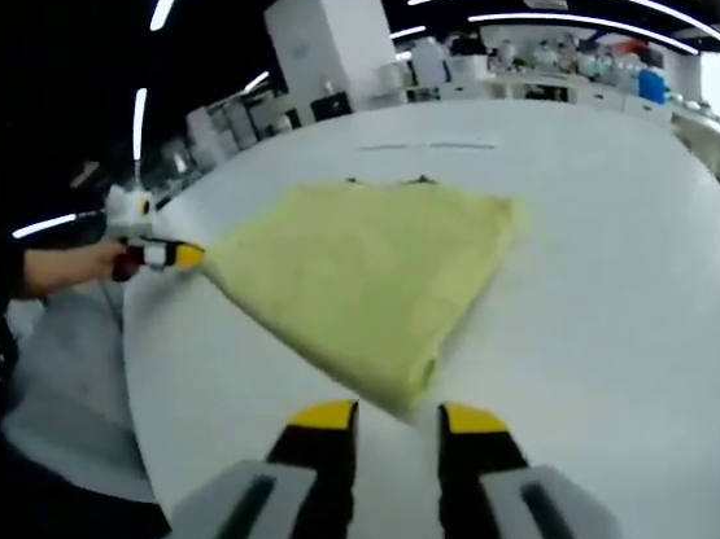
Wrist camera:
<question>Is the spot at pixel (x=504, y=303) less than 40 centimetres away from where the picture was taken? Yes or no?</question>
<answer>yes</answer>
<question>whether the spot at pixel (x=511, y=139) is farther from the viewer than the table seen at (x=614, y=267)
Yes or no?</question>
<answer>yes</answer>
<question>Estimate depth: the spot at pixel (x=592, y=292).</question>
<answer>12.8 centimetres</answer>
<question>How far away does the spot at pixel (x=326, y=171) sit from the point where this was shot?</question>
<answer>48.4 centimetres</answer>
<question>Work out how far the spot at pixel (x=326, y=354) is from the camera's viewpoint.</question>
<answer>16.6 centimetres</answer>
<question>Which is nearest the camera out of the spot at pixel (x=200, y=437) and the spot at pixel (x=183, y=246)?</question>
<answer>the spot at pixel (x=200, y=437)</answer>
